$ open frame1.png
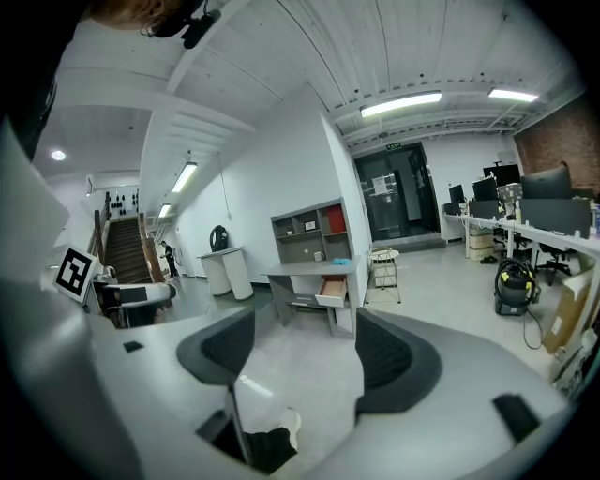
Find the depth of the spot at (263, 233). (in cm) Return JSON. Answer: {"answer_cm": 205}
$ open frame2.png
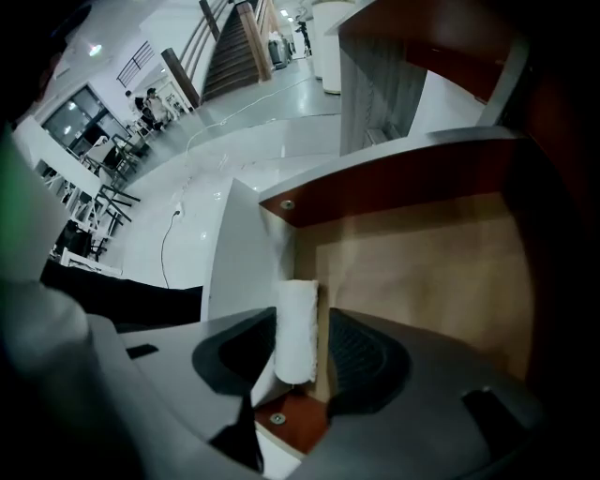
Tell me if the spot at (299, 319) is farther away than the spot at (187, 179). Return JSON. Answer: {"answer": false}
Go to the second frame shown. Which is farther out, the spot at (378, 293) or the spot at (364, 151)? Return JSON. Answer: {"answer": "spot at (378, 293)"}
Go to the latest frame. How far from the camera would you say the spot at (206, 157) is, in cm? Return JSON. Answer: {"answer_cm": 93}
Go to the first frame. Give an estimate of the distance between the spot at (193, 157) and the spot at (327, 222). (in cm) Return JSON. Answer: {"answer_cm": 291}
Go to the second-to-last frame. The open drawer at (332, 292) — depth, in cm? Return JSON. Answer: {"answer_cm": 110}
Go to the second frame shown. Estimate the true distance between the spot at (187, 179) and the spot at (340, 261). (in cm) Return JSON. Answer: {"answer_cm": 164}
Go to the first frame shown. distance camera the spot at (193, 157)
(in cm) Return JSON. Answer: {"answer_cm": 215}
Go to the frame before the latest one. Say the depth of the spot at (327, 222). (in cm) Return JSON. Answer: {"answer_cm": 150}
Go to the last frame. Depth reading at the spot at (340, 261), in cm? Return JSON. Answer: {"answer_cm": 12}
